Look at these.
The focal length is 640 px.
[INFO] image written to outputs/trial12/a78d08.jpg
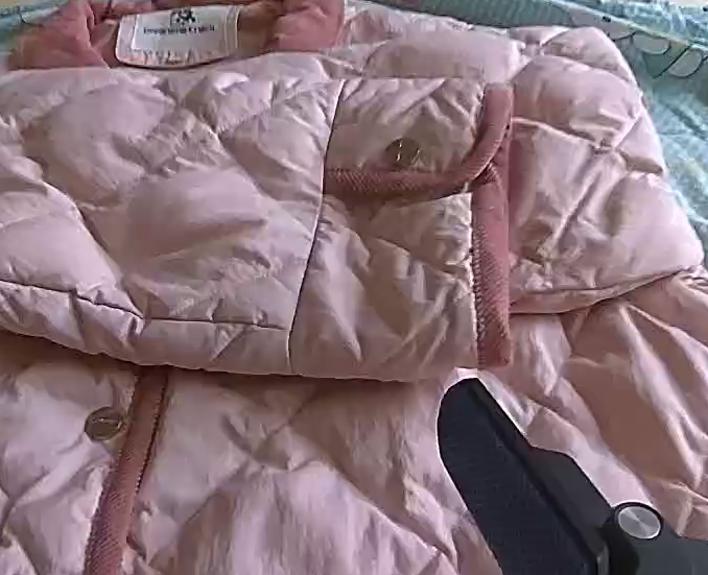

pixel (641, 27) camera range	0.410 metres
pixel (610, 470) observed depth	0.204 metres
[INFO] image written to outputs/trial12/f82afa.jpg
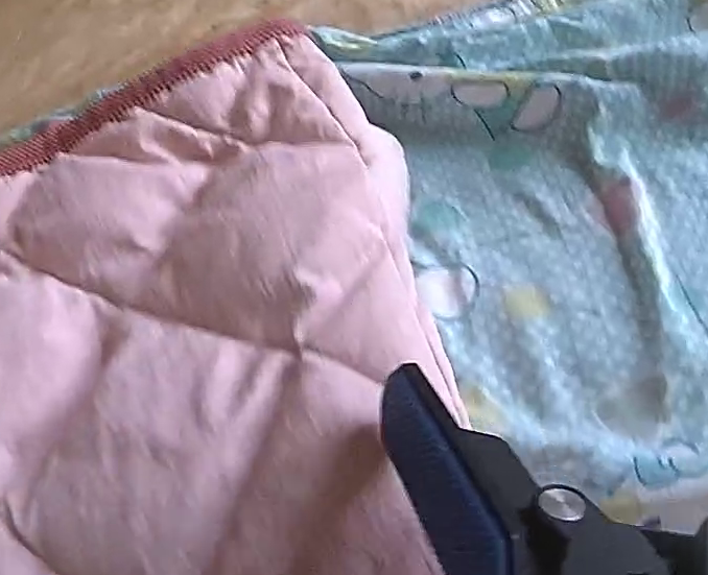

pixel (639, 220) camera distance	0.253 metres
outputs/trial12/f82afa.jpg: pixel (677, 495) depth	0.184 metres
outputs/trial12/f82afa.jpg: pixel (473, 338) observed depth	0.252 metres
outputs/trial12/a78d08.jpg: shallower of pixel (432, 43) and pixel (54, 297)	pixel (54, 297)
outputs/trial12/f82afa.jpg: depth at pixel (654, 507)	0.185 metres
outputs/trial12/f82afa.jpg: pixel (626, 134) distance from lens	0.282 metres
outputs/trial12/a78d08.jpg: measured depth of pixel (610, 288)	0.249 metres
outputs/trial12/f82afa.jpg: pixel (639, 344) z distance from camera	0.227 metres
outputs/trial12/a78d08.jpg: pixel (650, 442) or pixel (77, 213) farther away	pixel (77, 213)
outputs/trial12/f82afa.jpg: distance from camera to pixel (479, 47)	0.335 metres
